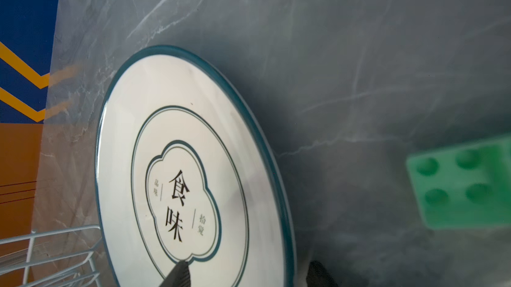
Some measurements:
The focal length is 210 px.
Point to a green studded block, then give the depth in inches. (Use 'can't see it' if it's out of view.)
(480, 183), 2in
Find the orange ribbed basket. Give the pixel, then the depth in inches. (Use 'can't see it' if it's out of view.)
can't see it
